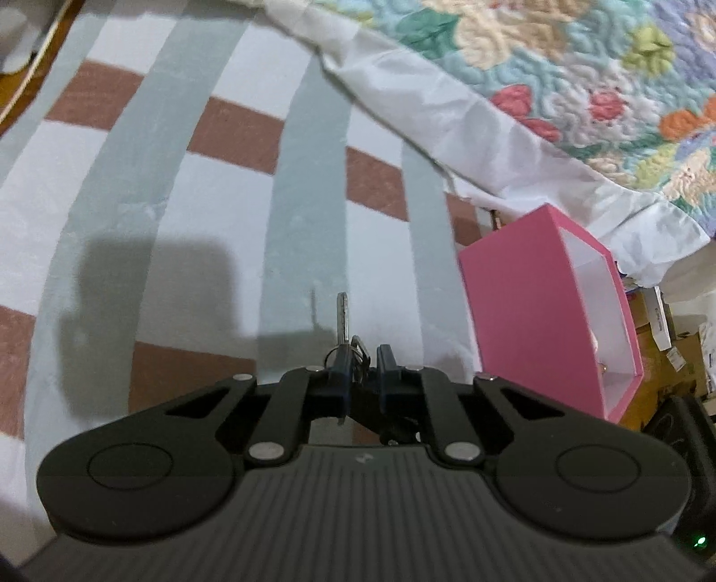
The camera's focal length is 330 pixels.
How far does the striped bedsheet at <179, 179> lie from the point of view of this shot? 19.4 centimeters
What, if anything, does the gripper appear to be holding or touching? A small, thin metallic object
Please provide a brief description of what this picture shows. A black gripper is positioned above a striped fabric surface, with a pink open box to the right and a quilted floral cover with a white edge at the top.
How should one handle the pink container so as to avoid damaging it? It should be gripped gently by its outer sides so that its walls are not crushed.
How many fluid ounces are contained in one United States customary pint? 16 fluid ounces
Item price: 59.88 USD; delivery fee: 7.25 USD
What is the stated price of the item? 59.88 USD
